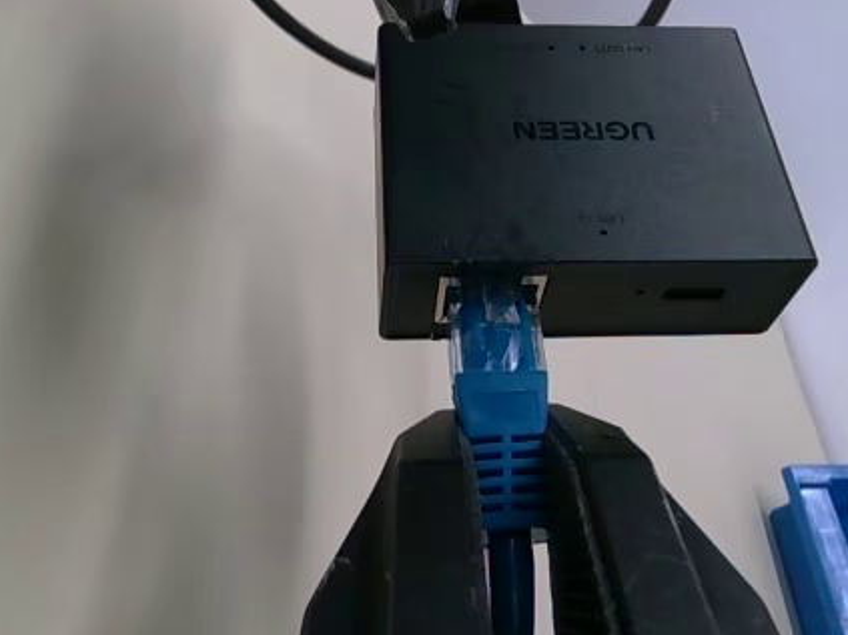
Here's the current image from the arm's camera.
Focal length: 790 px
Would a ruler show the small black box located at (x=602, y=163) as wider than 0.028 m?
Answer: Yes.
